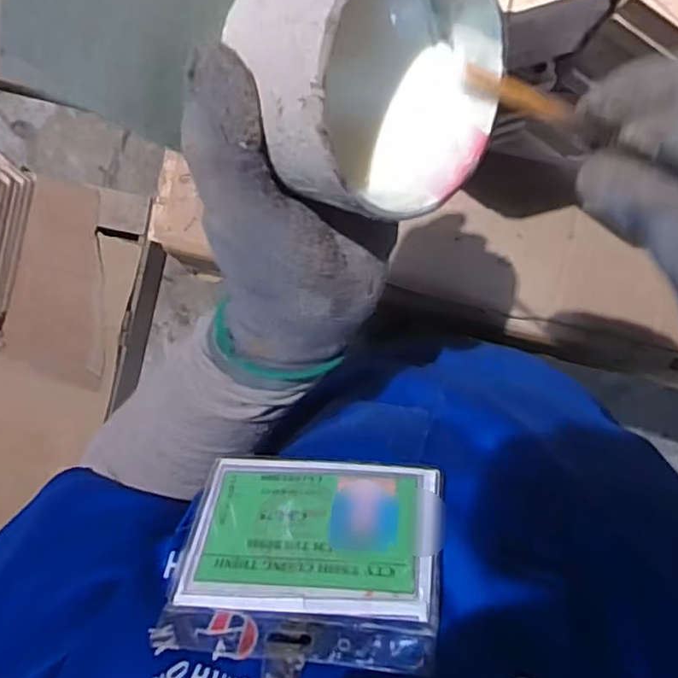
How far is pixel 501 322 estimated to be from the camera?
0.553 meters

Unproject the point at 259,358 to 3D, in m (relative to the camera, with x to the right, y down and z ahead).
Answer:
(-0.033, 0.008, 0.266)

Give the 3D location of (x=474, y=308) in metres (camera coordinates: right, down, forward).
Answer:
(0.115, -0.026, 0.558)

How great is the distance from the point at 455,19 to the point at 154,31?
0.098 m

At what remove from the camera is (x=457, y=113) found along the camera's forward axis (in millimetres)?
228

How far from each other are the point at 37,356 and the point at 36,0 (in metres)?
1.299

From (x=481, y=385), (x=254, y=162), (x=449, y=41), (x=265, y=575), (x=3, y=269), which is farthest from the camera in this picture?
(x=3, y=269)

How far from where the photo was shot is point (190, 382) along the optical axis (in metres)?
0.298

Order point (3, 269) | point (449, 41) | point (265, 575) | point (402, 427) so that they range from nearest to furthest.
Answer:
point (449, 41), point (265, 575), point (402, 427), point (3, 269)

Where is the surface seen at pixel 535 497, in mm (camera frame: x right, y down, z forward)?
(86, 69, 289)

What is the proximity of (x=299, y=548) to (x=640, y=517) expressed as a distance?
14.8 centimetres

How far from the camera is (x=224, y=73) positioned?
17.7cm

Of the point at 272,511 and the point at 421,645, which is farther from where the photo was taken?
the point at 272,511

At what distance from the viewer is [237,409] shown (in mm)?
294

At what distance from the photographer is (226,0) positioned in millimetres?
193

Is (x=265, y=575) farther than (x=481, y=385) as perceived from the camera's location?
No

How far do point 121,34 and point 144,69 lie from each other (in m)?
0.011

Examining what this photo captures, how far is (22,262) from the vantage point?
1.282m

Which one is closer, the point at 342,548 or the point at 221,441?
the point at 342,548

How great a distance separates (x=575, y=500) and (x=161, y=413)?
0.196m

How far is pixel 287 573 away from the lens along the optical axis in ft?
0.810

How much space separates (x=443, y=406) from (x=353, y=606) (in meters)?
0.144

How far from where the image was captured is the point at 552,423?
0.352m
